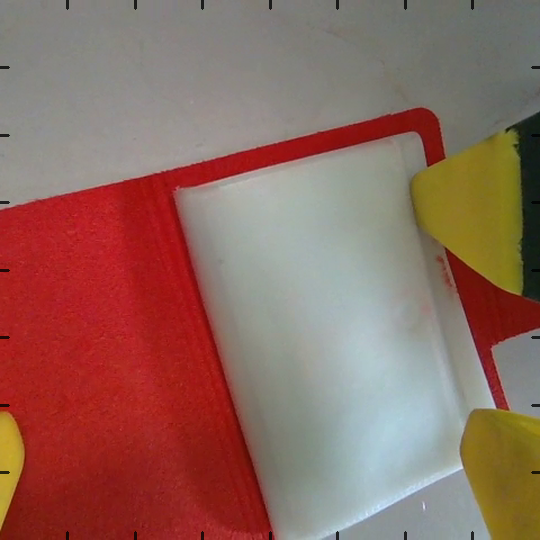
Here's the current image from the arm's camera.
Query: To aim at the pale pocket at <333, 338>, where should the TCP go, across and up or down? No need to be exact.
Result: Right: 3 centimetres, then up: 0 centimetres
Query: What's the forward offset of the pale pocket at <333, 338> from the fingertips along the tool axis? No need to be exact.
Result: About 4 centimetres
